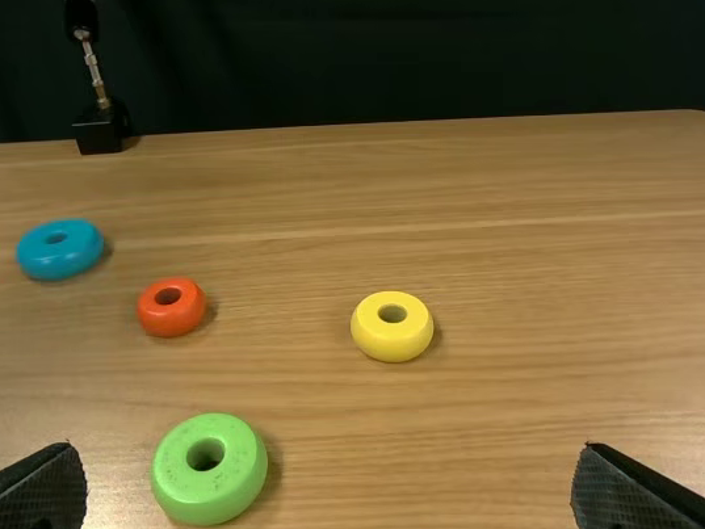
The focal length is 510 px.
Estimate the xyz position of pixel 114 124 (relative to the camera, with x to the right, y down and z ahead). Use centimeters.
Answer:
(-25.8, -15.3, 54.6)

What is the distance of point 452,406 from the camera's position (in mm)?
275

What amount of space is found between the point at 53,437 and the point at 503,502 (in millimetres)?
229

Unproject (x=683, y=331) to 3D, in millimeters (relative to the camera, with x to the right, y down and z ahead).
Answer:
(204, 42, 321)

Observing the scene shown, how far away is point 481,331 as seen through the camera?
1.054 feet

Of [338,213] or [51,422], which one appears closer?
[51,422]

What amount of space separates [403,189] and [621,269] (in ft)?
0.627

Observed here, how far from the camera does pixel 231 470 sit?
0.723 ft

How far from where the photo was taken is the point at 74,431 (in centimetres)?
26.0

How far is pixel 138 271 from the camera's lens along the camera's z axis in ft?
1.231

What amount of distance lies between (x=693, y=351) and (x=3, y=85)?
806 millimetres

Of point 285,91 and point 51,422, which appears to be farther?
point 285,91

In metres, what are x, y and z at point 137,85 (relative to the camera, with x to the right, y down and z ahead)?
(-0.290, -0.241, 0.678)

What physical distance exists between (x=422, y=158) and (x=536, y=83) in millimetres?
261

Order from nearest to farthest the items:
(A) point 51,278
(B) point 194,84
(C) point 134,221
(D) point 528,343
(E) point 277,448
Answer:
(E) point 277,448
(D) point 528,343
(A) point 51,278
(C) point 134,221
(B) point 194,84

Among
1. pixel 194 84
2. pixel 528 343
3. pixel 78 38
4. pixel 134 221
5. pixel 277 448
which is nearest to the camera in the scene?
pixel 277 448

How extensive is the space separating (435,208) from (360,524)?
0.936 feet

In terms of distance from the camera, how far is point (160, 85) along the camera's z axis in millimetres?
679

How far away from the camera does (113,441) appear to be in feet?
0.837

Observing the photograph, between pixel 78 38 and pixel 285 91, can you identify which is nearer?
pixel 78 38

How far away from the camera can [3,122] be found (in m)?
0.686

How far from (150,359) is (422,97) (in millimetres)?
523

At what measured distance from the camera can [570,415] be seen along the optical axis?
27.0cm
